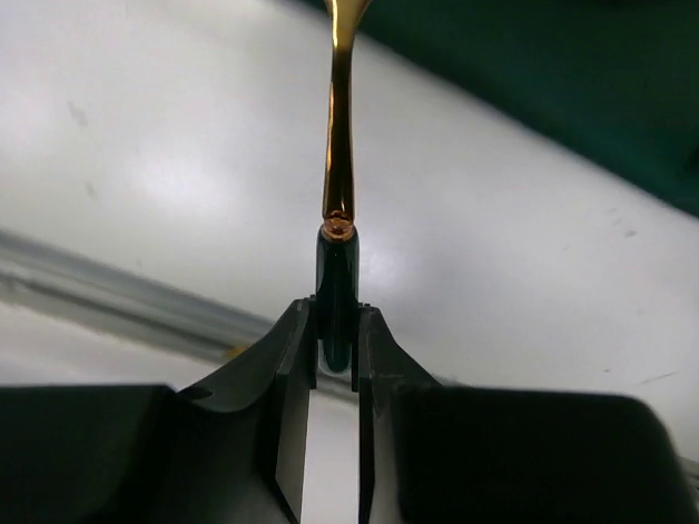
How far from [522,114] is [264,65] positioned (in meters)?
0.144

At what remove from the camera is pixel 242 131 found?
240 millimetres

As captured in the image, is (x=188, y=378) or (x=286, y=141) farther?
(x=188, y=378)

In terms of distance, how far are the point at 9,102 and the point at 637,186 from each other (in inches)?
14.34

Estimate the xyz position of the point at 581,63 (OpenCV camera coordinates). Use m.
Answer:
(0.126, -0.107, 0.235)

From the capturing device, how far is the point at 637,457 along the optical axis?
3.2 centimetres

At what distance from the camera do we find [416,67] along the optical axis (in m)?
0.234

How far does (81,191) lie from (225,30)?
4.76 inches

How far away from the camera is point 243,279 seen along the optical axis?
286 millimetres

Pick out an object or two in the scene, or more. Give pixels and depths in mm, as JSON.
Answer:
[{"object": "gold utensil", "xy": [337, 140], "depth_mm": 106}]

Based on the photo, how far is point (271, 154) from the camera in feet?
0.815

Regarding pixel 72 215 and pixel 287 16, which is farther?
pixel 72 215

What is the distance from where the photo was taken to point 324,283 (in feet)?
0.394

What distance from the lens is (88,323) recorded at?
0.930 ft

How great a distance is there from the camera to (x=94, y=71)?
0.715ft

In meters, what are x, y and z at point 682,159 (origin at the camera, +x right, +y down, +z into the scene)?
(0.209, -0.064, 0.271)

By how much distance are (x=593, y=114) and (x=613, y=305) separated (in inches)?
6.30

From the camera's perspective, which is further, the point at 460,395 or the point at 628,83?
the point at 628,83
